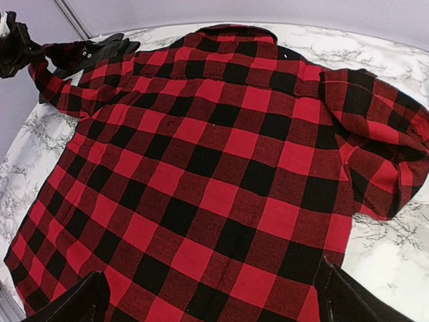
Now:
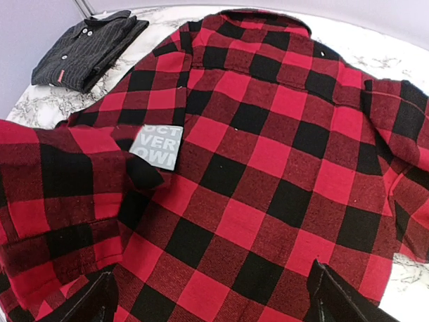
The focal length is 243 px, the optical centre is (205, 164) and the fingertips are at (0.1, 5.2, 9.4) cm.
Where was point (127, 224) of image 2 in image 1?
[128, 207]
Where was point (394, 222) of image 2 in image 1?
[351, 185]
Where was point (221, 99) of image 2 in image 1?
[201, 102]
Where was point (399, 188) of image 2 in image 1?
[354, 158]
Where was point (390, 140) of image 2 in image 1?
[342, 119]
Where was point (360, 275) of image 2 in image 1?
[324, 232]
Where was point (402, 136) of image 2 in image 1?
[352, 113]
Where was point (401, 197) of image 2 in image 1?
[357, 165]
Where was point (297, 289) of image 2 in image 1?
[269, 247]
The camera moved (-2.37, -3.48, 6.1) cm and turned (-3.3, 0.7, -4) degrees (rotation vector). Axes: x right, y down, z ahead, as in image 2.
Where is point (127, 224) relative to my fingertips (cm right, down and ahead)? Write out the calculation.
Same point in image 1: (128, 207)
Lens distortion: small
With the camera's turn undone = (128, 207) rotated by (3.3, -0.7, 4) degrees = (123, 187)
Shift in y = 187 - 224 = -37 px
Pixels from centre = 187 - 164 = 23 px
Depth = (focal length · move down - pixels from centre · move ahead) / shift = (243 · (-3.48) - 23 · 6.1) / (-37) = (-845.64 - 140.3) / (-37) = -985.94 / (-37) = 26.6 cm
Right of the camera ≈ -9.1 cm
Down from the camera ≈ 6.9 cm
From the fingertips = (right, down, depth) - fingertips = (-9.1, 6.9, 26.6) - (0.1, 5.2, 9.4) = (-9.2, 1.7, 17.2) cm
Between the fingers? no
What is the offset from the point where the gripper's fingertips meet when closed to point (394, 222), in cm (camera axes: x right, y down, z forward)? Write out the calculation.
Same point in image 1: (351, 185)
Lens distortion: too large to triangulate
Depth ≈ 18.2 cm
Right of the camera ≈ 18.5 cm
Down from the camera ≈ 5.6 cm
From the fingertips = (right, down, depth) - fingertips = (18.5, 5.6, 18.2) - (0.1, 5.2, 9.4) = (18.4, 0.4, 8.8) cm
Between the fingers? no
